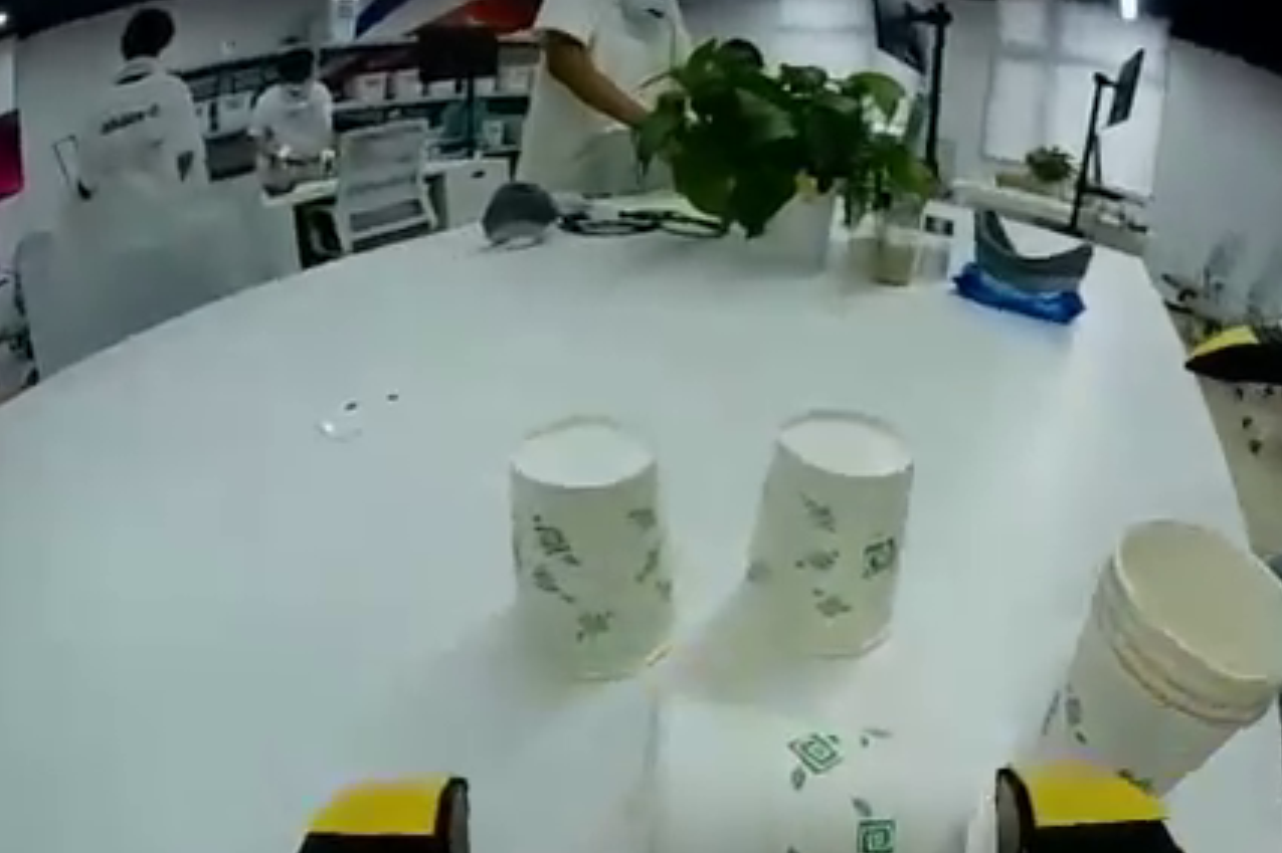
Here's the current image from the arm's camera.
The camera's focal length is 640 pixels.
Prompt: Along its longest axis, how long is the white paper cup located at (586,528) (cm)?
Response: Approximately 10.1cm

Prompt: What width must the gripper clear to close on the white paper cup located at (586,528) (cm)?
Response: Approximately 5.5cm

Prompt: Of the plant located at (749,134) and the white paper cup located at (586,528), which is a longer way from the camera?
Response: The plant

